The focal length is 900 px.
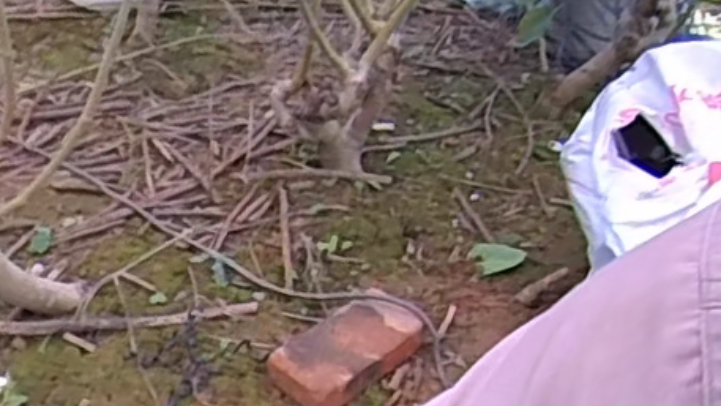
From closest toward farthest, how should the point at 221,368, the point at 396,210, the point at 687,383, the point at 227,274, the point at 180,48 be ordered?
the point at 687,383 < the point at 221,368 < the point at 227,274 < the point at 396,210 < the point at 180,48

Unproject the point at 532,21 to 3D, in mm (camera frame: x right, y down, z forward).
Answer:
(447, -472, 2366)

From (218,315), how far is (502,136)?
1041 millimetres

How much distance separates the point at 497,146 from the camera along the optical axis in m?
2.191

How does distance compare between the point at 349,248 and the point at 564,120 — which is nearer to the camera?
the point at 349,248

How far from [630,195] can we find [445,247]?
58.4cm

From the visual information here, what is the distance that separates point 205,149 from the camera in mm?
2014

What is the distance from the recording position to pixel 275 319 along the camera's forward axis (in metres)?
1.447

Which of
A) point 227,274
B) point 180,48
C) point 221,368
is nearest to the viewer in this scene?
point 221,368

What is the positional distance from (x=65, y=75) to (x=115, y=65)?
0.452 ft

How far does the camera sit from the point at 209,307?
1447 millimetres

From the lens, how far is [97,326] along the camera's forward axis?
54.51 inches

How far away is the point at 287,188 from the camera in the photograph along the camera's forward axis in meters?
1.861

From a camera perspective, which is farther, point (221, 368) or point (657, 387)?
point (221, 368)

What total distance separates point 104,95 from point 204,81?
0.955 feet

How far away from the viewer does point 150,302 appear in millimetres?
1471

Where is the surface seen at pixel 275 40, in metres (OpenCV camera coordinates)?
(-0.273, -0.520, 2.888)

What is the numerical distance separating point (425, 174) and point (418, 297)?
475mm

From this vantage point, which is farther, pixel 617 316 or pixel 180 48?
pixel 180 48

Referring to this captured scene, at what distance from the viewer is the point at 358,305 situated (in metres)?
1.405

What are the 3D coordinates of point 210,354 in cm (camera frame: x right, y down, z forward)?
(-22.6, 22.8, 134.7)

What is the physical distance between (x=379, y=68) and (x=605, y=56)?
0.853 m

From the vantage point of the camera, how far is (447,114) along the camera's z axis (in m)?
2.385
